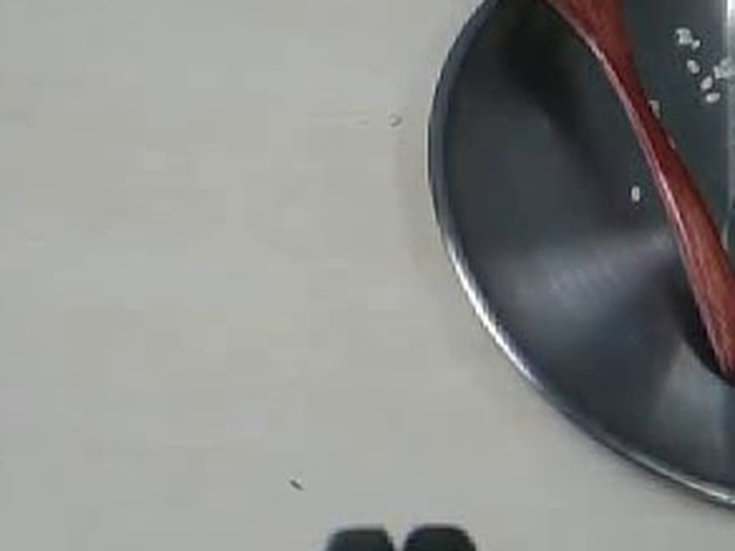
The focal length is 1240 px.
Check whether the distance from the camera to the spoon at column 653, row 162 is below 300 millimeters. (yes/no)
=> no
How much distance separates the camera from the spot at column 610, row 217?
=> 375 millimeters
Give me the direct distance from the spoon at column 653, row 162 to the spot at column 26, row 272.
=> 182 millimeters
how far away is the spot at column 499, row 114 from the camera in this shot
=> 376 millimeters
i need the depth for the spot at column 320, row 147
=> 368 millimeters
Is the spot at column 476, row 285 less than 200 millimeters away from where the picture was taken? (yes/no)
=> no
